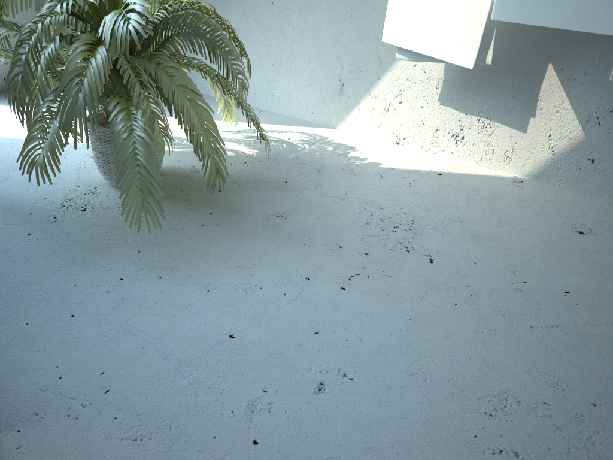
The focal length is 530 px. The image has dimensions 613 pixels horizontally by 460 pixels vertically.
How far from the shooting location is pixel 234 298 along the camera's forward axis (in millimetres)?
1586

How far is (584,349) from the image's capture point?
144 centimetres

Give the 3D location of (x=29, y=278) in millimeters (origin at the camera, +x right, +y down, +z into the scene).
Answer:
(-858, 151, 1645)

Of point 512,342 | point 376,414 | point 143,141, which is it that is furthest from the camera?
point 143,141

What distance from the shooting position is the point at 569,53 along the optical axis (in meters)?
2.02

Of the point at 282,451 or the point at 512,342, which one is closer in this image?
the point at 282,451

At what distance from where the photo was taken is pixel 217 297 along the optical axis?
5.20 feet

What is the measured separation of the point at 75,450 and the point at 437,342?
922mm

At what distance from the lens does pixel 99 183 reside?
2191 millimetres

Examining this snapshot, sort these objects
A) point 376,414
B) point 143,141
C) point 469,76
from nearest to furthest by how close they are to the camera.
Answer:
1. point 376,414
2. point 143,141
3. point 469,76

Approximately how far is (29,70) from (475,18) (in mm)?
1528

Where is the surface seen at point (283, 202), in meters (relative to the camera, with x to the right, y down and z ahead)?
(-0.09, -0.11, 2.09)

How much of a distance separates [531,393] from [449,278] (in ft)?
1.54

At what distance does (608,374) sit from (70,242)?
168 centimetres

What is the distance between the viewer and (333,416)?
4.05 feet

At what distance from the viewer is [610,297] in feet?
5.34

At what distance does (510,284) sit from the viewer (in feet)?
5.49

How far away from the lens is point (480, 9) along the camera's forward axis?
6.35 feet

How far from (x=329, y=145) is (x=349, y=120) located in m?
0.22

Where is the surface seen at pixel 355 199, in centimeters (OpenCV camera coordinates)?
(19, -12, 212)

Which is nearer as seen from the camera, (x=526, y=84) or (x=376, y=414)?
(x=376, y=414)

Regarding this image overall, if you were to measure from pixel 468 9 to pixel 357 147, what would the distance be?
81cm
